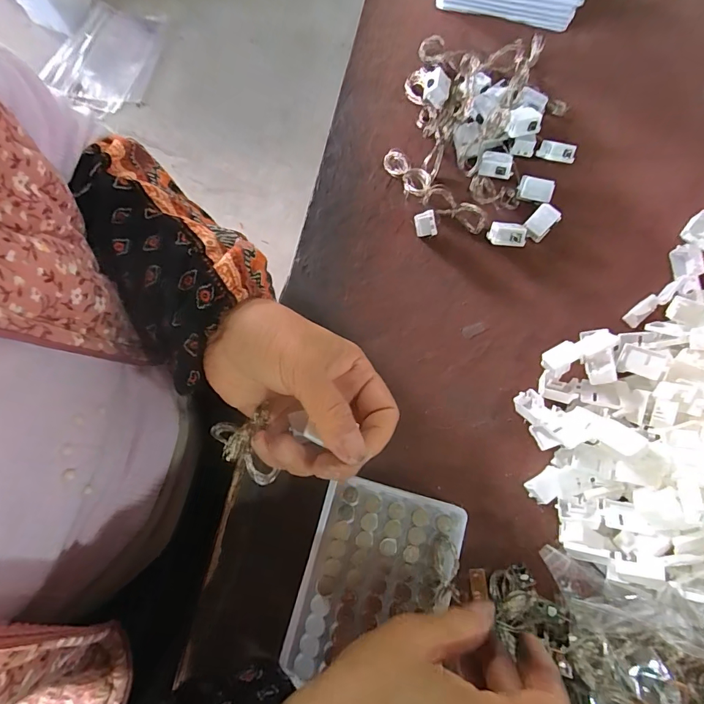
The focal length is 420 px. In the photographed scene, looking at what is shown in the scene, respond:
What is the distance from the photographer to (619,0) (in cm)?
40.6

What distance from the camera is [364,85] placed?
0.39 m

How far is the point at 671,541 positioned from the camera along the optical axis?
26.4 cm

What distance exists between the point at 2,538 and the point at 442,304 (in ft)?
1.01

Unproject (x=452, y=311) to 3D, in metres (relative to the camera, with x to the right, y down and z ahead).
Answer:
(0.081, -0.033, 0.342)

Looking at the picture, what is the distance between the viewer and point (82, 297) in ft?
0.74

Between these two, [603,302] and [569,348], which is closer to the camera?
[569,348]

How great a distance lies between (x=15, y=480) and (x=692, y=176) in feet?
1.79

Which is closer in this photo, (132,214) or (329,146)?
(132,214)

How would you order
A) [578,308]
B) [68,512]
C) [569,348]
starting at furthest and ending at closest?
1. [578,308]
2. [569,348]
3. [68,512]

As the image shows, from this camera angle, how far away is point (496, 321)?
339 mm

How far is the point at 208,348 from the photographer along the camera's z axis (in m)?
0.24

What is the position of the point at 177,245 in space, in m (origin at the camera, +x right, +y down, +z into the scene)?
(-0.107, -0.065, 0.258)

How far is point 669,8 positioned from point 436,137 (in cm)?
27.7

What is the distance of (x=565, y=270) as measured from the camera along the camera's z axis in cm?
35.4

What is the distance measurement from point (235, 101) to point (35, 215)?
4.588 ft

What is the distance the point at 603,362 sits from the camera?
313mm

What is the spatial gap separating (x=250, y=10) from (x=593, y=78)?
4.721ft

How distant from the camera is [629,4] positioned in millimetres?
406

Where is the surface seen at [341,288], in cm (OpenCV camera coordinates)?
(-0.8, -5.2, 34.8)

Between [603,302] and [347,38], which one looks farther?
[347,38]

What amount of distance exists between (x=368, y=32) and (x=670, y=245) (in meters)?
0.34

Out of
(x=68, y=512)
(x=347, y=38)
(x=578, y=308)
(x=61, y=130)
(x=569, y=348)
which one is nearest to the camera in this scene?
(x=68, y=512)
